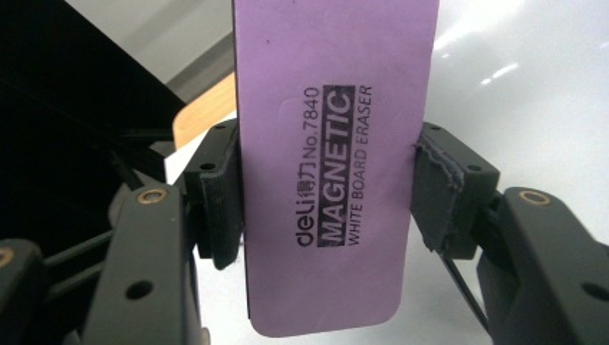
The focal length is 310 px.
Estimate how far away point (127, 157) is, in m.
1.15
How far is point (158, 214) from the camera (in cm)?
6.8
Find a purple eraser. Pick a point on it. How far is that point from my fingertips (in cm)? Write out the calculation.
Where the fingertips would meet: at (318, 159), depth ~ 10.8 cm
Purple eraser: at (332, 53), depth ~ 8.8 cm
Ahead = object depth - fingertip depth = 8.8 - 10.8 = -2.0 cm
Right of the fingertips ~ 0.3 cm
Down from the fingertips ~ -2.9 cm
Distance = sqrt(ahead**2 + right**2 + down**2) = sqrt((-2.0)**2 + 0.3**2 + (-2.9)**2) = 3.5 cm
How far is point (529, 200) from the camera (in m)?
0.07
